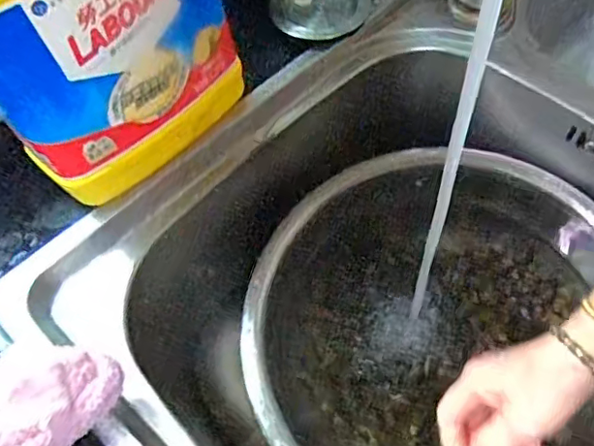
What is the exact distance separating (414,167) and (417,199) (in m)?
0.03

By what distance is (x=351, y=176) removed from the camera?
0.53 meters

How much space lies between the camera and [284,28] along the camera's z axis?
1.522 feet

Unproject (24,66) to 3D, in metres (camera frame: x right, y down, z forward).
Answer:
(-0.137, -0.080, 0.310)

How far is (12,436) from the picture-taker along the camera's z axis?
0.964 ft

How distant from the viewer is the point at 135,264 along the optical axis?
0.42 metres

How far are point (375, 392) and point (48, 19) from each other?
364mm

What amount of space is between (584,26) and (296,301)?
1.676ft

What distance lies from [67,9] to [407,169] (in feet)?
1.04

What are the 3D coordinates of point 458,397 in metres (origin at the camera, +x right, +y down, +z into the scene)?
(0.112, 0.120, 0.378)

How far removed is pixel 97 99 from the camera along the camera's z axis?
342 mm

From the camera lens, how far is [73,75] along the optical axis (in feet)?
1.06

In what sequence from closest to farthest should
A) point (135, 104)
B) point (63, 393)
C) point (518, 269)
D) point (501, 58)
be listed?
point (63, 393) → point (135, 104) → point (501, 58) → point (518, 269)

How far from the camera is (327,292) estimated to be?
52.1 cm

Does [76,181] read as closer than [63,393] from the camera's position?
No

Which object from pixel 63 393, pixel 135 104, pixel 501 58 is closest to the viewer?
pixel 63 393

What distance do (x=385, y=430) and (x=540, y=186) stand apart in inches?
10.10

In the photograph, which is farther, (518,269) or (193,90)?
(518,269)

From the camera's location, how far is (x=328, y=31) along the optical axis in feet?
1.52

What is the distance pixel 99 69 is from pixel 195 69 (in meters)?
0.07

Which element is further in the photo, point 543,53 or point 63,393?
point 543,53

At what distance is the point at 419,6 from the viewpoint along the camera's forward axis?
0.49 m

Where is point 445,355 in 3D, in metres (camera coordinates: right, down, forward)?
(0.130, 0.116, 0.480)
